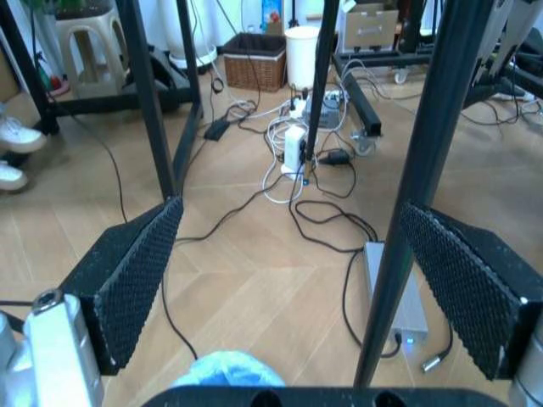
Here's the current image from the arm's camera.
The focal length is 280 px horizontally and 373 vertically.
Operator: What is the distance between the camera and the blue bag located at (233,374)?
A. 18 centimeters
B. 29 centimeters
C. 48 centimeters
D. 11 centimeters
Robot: C
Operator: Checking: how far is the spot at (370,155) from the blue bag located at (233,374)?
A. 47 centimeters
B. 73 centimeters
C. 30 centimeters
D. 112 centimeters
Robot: D
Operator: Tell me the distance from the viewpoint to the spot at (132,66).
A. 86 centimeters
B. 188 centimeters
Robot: A
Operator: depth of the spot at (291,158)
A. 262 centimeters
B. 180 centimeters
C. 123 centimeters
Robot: C
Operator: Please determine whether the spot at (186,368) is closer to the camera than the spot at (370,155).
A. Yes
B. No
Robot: A
